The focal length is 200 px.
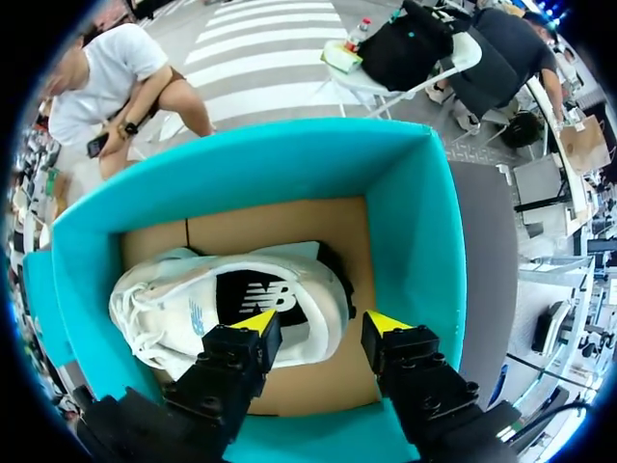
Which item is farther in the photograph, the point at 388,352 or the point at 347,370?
the point at 347,370

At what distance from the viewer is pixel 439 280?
4.08 inches

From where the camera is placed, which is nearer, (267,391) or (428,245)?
(428,245)

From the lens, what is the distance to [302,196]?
0.652 feet

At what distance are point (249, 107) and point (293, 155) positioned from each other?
4.027 feet

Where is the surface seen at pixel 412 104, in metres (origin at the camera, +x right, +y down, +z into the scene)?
(0.624, -0.914, 1.081)

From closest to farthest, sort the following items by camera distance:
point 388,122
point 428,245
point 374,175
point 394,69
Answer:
point 388,122, point 428,245, point 374,175, point 394,69

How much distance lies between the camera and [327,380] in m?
0.209

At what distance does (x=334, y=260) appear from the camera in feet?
0.707

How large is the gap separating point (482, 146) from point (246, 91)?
1799 millimetres

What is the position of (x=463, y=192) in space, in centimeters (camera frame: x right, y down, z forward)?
(21.3, -6.7, 24.6)

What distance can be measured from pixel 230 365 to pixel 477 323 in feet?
1.154

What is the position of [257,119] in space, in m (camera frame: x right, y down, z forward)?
(-0.368, -0.682, 0.990)

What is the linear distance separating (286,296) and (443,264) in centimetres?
12.6

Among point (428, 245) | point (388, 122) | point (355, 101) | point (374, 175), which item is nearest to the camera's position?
point (388, 122)

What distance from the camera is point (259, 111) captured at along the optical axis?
994 millimetres

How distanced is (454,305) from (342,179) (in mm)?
125

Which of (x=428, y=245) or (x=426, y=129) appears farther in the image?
(x=428, y=245)

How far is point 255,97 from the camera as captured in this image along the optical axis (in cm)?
99.9

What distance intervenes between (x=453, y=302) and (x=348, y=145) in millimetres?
104

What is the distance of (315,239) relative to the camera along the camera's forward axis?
0.706 feet

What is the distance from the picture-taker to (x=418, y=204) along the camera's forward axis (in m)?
0.118

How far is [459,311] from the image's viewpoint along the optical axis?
85 millimetres
